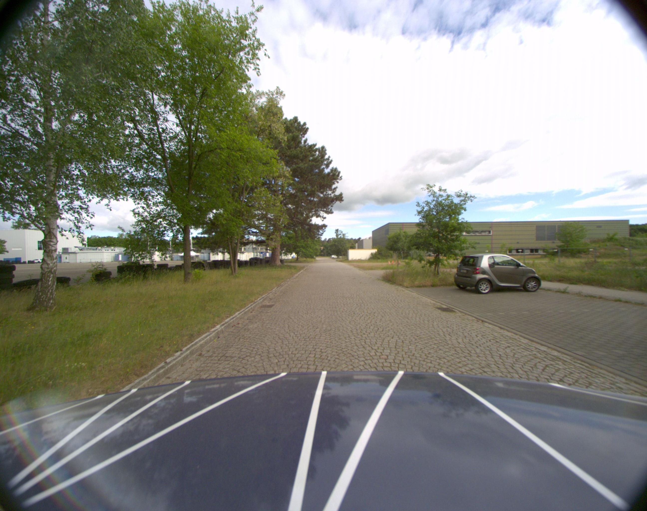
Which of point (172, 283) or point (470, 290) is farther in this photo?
point (172, 283)

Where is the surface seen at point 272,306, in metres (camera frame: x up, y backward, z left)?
(-1.71, -7.99, 1.83)

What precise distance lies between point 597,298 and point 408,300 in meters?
6.34

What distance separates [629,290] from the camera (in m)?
8.46

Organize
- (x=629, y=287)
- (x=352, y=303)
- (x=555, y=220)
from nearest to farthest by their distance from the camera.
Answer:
(x=352, y=303) → (x=629, y=287) → (x=555, y=220)

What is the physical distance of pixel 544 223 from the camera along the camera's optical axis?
210 ft

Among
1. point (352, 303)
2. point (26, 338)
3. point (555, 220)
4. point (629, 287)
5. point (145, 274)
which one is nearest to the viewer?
point (26, 338)

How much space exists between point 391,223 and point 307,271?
46630mm

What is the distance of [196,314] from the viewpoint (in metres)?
5.62

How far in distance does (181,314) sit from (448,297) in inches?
361

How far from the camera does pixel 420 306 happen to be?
7864 millimetres

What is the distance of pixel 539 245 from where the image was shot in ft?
210

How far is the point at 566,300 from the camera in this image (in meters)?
7.85

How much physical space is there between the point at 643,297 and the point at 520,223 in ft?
238

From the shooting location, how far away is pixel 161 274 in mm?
13861

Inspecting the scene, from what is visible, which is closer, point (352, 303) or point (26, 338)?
point (26, 338)

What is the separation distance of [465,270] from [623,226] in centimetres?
9579

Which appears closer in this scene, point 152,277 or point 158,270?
point 152,277

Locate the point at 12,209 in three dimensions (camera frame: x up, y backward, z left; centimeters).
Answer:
(119, -558, 766)

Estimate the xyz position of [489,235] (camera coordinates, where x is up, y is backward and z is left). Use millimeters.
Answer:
(6400, -63954, -46421)

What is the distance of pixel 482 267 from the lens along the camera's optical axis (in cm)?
883

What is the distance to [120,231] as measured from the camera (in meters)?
11.7

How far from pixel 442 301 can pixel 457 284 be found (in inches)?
83.4
